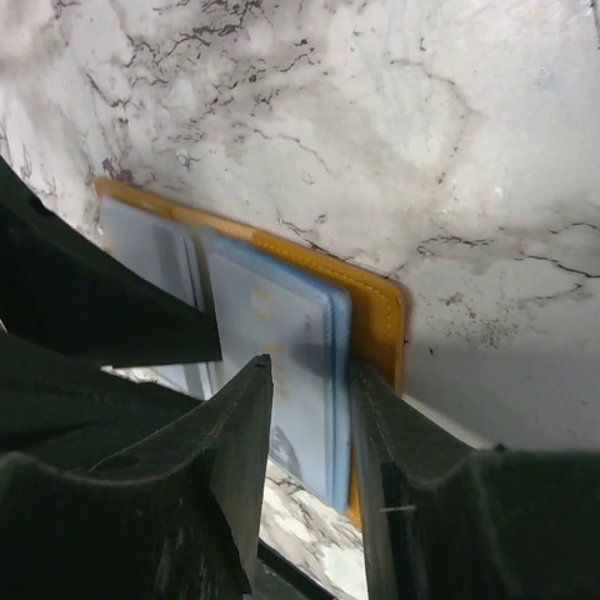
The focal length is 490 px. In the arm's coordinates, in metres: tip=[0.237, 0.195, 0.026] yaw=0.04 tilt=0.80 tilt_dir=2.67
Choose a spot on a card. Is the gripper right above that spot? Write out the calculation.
Card: at (269, 339)
Spot straight below the gripper: (318, 361)
Gap right in the image ≈ -0.024 m
Gap up in the image ≈ -0.002 m
Image right, in the arm's axes = (cos(yaw), sin(yaw)) = (cos(0.04), sin(0.04)) = (0.999, 0.040)
Image up, in the arm's axes = (-sin(yaw), cos(yaw)) = (-0.040, 0.999)
Move = gap right · image right + gap up · image up = -0.024 · (0.999, 0.040) + (-0.002) · (-0.040, 0.999) = (-0.024, -0.003) m
New position = tip + move = (0.237, 0.195) + (-0.024, -0.003) = (0.213, 0.192) m
Distance to move = √((-0.024)² + (-0.003)²) = 0.024 m
Lined up (within 0.02 m)? 0.024 ≥ 0.02, so no
